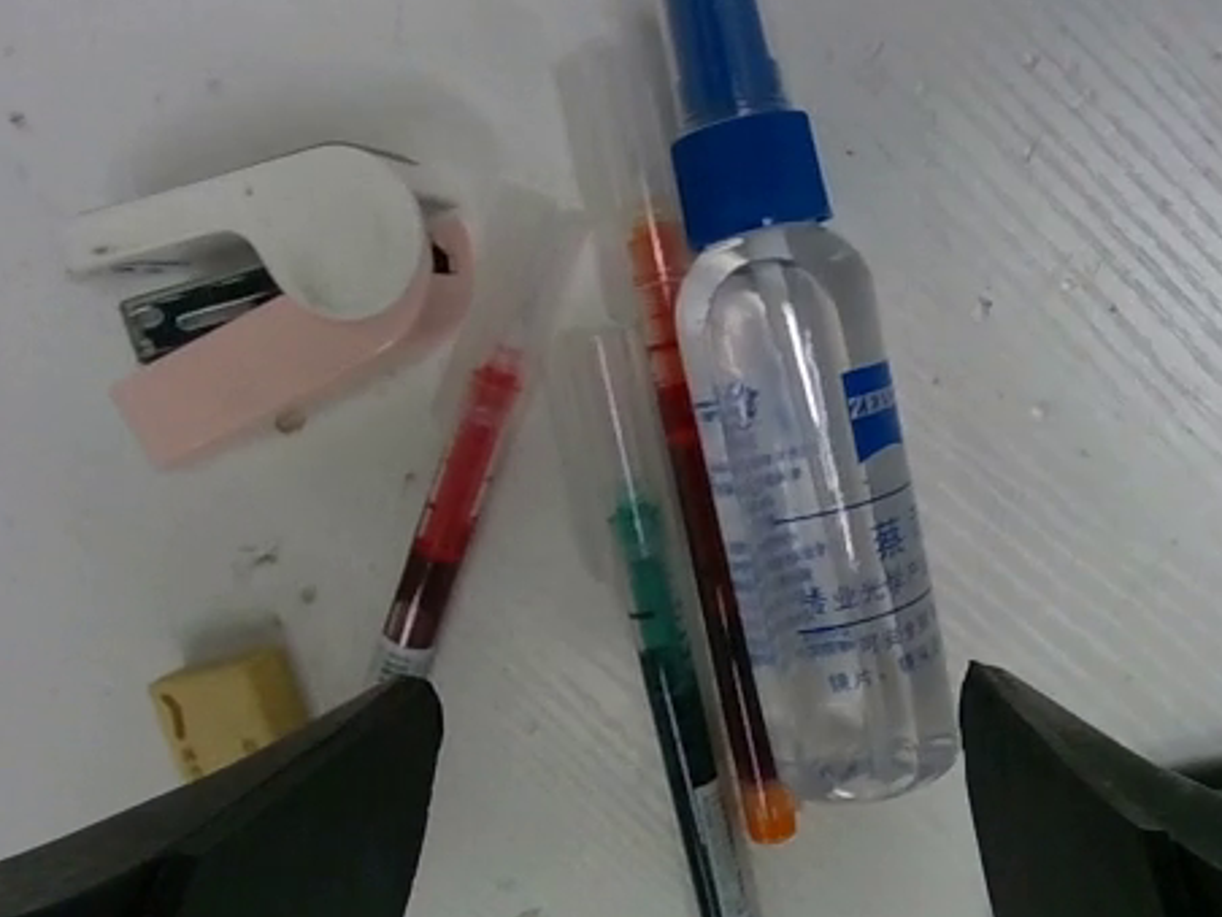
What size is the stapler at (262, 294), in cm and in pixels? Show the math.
True size ~ 5.8 cm
Edges: (130, 340), (465, 226)
Size in pixels = sqrt((465 - 130)**2 + (340 - 226)**2) = 354 px
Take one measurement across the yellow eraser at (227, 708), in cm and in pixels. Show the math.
True size ~ 2.5 cm
Edges: (166, 733), (296, 681)
Size in pixels = sqrt((296 - 166)**2 + (733 - 681)**2) = 140 px
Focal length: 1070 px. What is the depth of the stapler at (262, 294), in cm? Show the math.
Depth = focal length * true size / size in pixels = 1070 * 5.8 / 354 = 17.5 cm
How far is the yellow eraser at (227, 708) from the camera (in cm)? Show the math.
Depth = focal length * true size / size in pixels = 1070 * 2.5 / 140 = 19.1 cm
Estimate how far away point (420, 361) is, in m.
0.189
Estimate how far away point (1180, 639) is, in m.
0.191
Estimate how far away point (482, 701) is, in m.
0.205
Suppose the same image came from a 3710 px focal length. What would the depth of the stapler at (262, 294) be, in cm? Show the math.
Depth = focal length * true size / size in pixels = 3710 * 5.8 / 354 = 60.8 cm
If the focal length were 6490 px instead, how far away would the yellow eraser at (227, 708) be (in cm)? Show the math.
Depth = focal length * true size / size in pixels = 6490 * 2.5 / 140 = 115.9 cm
